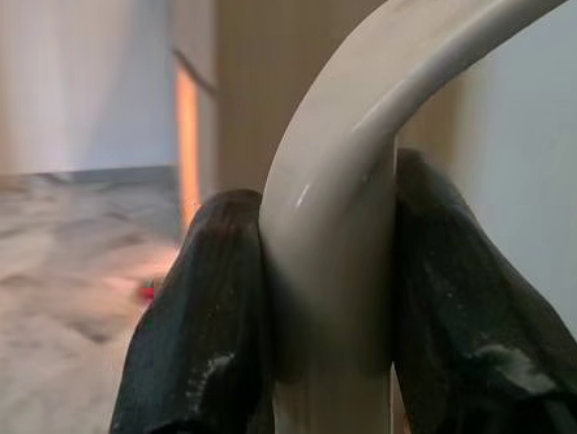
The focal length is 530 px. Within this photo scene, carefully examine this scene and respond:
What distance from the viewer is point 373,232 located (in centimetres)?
7.1

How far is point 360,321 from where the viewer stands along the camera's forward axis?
0.076m

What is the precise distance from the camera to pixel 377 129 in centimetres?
6.3

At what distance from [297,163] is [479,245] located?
0.080ft

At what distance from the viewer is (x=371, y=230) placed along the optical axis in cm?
7.0

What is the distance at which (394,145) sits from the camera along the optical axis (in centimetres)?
6.6

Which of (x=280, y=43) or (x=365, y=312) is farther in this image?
(x=280, y=43)

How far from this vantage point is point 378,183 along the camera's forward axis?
0.224ft

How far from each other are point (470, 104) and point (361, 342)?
905 millimetres

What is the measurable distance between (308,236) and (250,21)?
2.627 ft

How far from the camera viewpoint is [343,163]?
65 millimetres

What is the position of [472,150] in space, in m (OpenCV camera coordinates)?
(0.307, -0.113, 0.914)

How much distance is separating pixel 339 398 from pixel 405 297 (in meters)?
0.023

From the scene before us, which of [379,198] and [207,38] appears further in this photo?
[207,38]

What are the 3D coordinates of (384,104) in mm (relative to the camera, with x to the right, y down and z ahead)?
(11, -13, 63)

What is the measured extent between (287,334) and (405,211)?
0.024 meters

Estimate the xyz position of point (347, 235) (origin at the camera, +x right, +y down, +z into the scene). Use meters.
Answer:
(0.007, 0.002, 0.069)

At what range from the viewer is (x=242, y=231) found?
0.074m

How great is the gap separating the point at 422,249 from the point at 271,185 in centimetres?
2.2

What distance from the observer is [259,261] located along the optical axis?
2.90 inches
